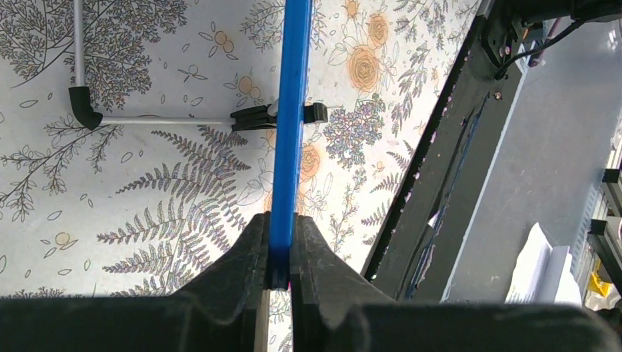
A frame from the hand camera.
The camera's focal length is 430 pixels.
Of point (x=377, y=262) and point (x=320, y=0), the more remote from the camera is point (x=377, y=262).
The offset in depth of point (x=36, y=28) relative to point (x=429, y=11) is -22.8 centimetres.
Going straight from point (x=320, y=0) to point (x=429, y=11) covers 15.4 centimetres.
